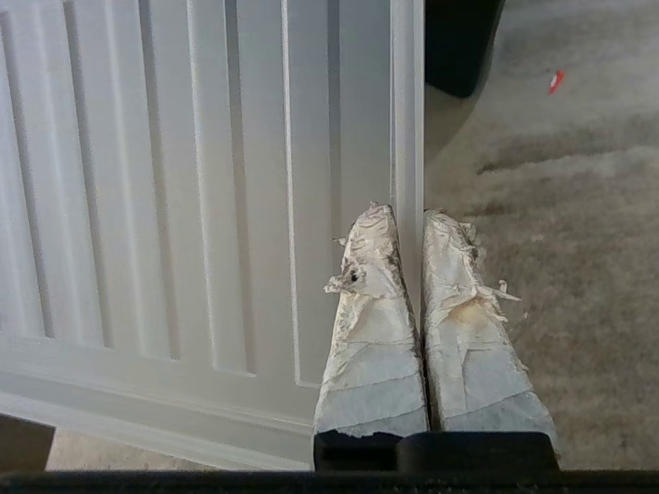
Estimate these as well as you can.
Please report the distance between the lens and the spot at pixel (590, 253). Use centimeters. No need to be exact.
74 cm
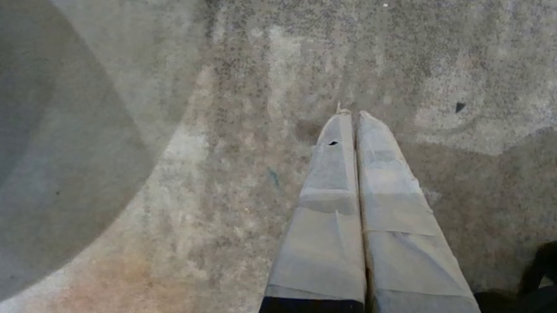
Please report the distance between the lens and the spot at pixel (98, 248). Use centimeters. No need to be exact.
58 cm
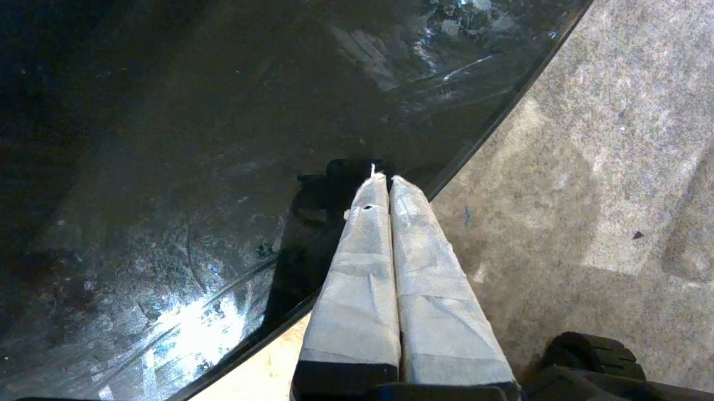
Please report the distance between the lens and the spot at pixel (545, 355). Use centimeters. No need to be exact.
59 cm
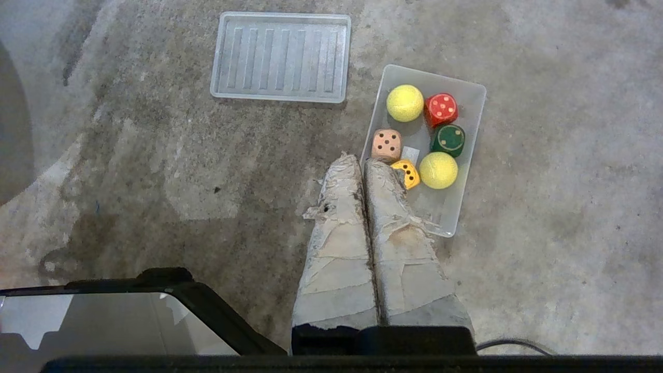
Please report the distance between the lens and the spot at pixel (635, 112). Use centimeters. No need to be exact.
62 cm
